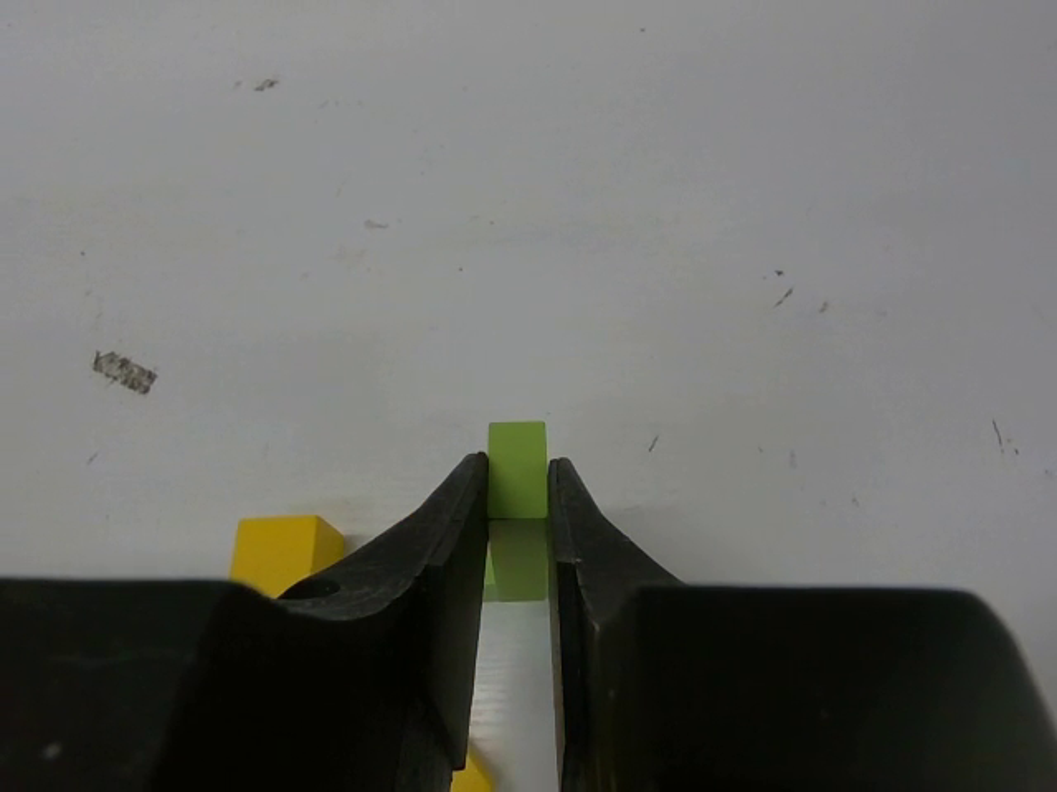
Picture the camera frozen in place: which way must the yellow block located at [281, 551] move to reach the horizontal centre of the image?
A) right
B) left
A)
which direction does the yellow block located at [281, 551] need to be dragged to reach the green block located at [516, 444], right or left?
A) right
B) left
A)
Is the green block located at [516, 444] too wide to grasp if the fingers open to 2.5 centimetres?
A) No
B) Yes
A)
